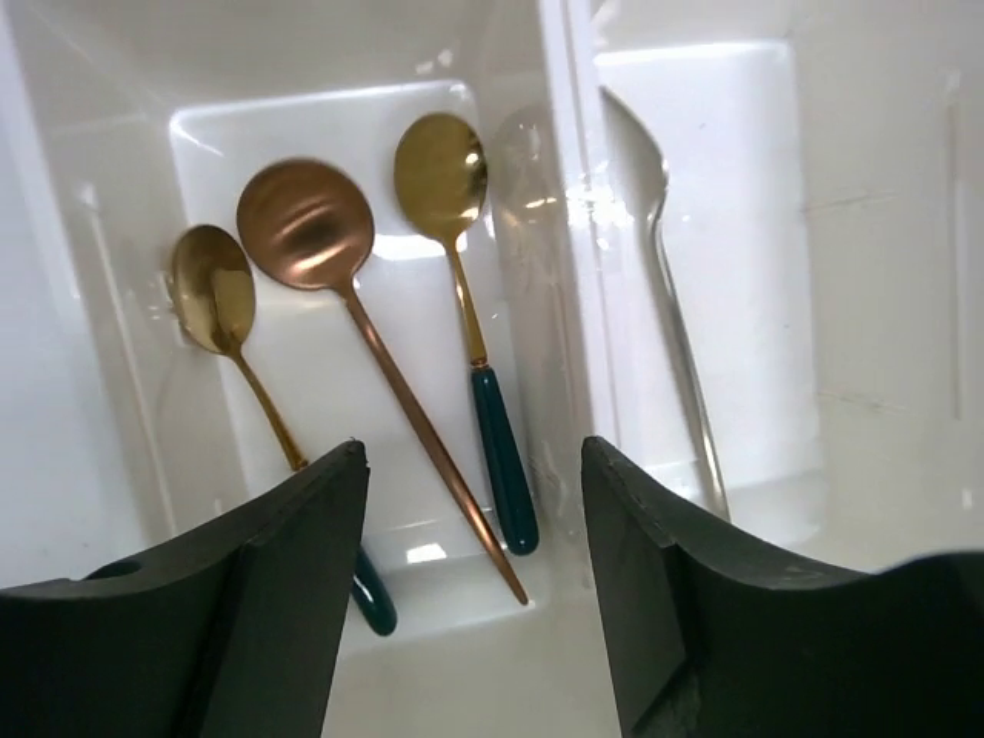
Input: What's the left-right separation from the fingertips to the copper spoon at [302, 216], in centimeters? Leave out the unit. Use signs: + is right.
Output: -6.5
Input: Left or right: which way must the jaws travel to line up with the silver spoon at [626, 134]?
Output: right
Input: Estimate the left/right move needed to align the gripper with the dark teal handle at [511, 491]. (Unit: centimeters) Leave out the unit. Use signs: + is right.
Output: 1.2
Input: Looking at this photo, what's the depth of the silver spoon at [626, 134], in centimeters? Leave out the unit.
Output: 25.7
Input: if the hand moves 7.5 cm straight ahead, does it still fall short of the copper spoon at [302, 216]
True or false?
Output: True
